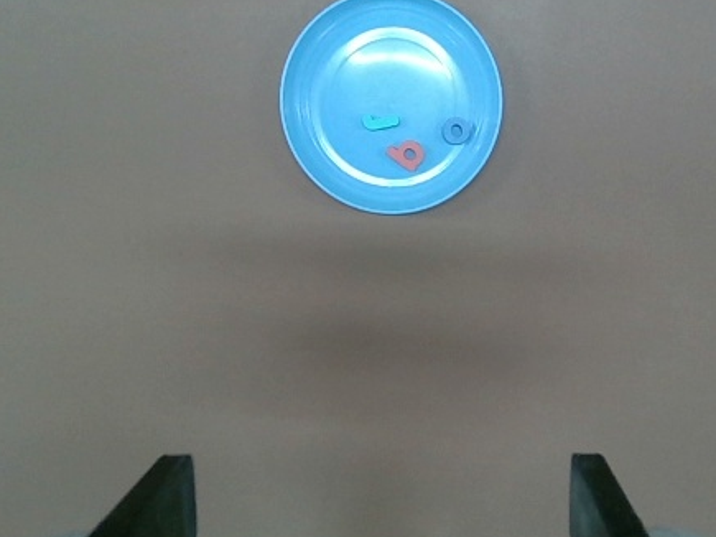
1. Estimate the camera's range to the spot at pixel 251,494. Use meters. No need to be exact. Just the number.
0.70
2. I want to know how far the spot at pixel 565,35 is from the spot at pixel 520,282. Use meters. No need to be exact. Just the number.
0.23
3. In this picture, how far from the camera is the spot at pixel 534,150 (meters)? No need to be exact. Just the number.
0.58
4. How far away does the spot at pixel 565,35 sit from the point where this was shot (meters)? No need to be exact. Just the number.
0.55
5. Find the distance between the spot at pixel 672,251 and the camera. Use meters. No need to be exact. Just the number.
0.59
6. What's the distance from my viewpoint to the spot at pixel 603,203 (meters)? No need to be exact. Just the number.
0.58
